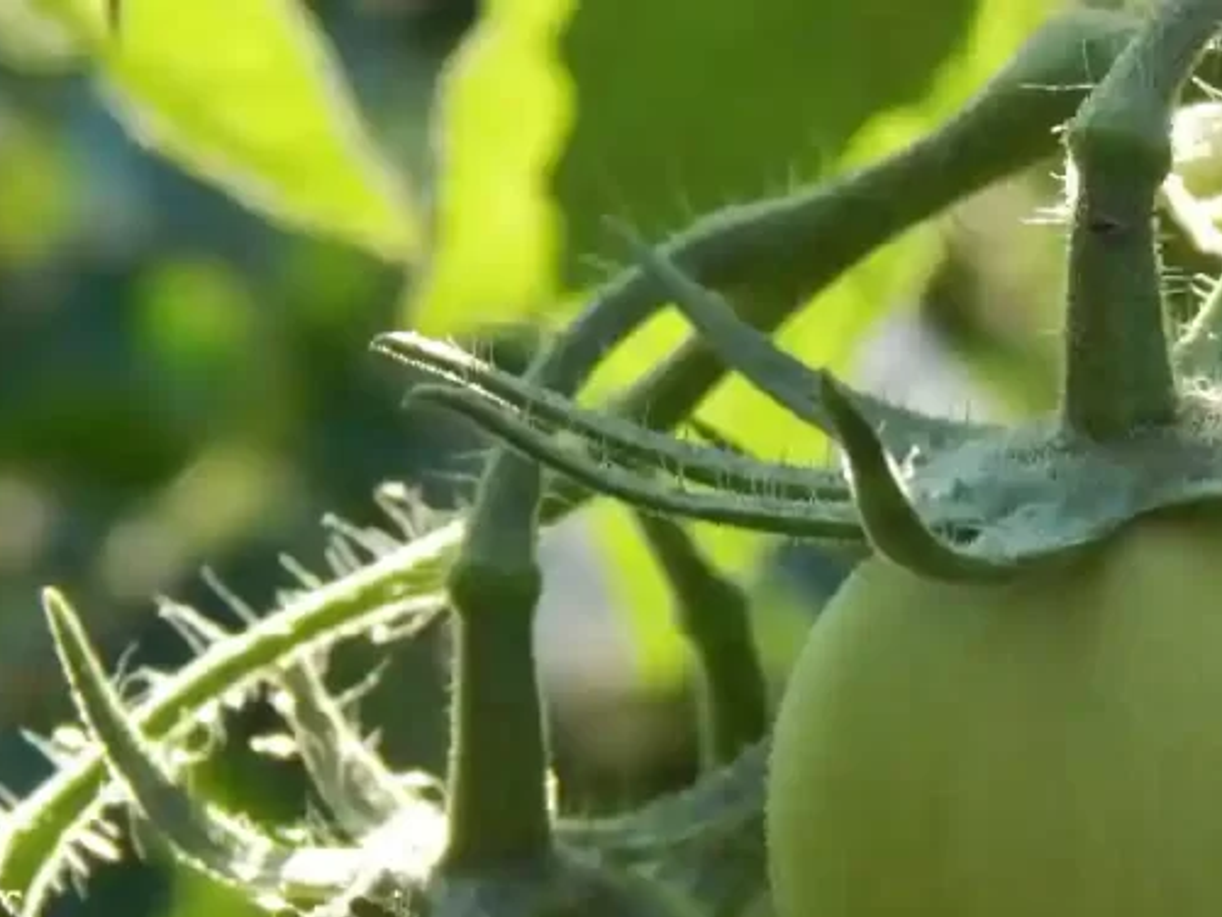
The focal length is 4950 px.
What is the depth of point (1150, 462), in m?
0.22
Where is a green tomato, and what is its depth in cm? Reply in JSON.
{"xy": [1132, 847], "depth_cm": 21.2}
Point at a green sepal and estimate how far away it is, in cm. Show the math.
Position in the image: (608, 423)
Edges: (374, 342), (845, 503)
Size in pixels = sqrt((845 - 374)^2 + (503 - 342)^2) = 498 px
Actual size ≈ 2.2 cm
Distance = focal length * actual size / size in pixels = 4950 * 2.2 / 498 = 21.9 cm
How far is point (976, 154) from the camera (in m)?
0.25
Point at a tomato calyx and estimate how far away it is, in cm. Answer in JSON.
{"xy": [1106, 415], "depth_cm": 22.3}
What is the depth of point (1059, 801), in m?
0.21
